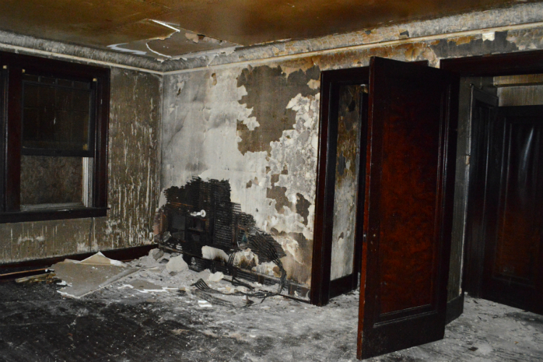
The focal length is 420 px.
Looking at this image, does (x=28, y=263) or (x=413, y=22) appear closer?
(x=413, y=22)

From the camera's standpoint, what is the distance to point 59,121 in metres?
4.76

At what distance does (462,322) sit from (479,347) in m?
0.52

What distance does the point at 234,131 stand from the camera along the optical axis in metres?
4.70

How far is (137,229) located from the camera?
541 cm

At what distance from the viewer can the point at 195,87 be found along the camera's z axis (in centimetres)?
516

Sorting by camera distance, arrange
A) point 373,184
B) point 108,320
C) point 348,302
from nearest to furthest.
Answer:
point 373,184
point 108,320
point 348,302

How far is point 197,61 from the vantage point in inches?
198

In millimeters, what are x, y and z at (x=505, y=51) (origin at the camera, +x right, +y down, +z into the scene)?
(1674, -929, 2971)

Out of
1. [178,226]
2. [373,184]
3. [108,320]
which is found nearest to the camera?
[373,184]

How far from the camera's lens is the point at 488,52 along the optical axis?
305 cm

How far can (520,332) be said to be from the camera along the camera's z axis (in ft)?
11.5

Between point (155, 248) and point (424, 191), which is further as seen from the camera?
point (155, 248)

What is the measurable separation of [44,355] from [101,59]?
11.1ft

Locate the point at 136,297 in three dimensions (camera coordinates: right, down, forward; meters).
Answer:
(-1.29, 1.11, 3.97)

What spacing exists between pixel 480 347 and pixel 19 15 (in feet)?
15.2

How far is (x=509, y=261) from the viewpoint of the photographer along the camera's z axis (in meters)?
4.26

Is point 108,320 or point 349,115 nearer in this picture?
point 108,320

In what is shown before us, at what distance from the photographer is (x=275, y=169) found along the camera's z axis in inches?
169

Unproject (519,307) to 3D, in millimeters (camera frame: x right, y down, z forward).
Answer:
(2464, 1255, 4129)

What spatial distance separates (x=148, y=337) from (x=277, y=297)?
140 cm

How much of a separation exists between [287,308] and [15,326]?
2.22 meters

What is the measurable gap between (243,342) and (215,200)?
2119mm
